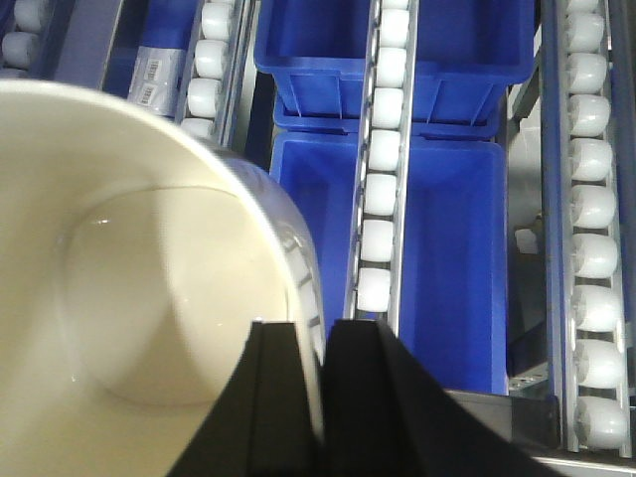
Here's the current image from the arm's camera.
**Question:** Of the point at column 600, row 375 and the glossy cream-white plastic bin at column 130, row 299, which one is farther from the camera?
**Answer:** The point at column 600, row 375

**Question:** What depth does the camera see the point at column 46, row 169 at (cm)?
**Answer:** ~14.8 centimetres

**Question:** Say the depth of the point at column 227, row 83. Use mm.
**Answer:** ~404 millimetres

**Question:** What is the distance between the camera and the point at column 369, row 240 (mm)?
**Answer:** ~350 millimetres

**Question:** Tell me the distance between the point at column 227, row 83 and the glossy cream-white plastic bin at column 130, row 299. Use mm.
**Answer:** ~260 millimetres

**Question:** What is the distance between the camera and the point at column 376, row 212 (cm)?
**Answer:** ~35.8 centimetres

